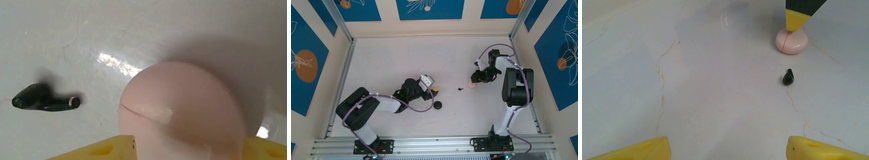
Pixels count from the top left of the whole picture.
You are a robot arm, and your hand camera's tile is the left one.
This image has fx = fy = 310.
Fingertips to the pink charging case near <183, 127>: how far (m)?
0.007 m.

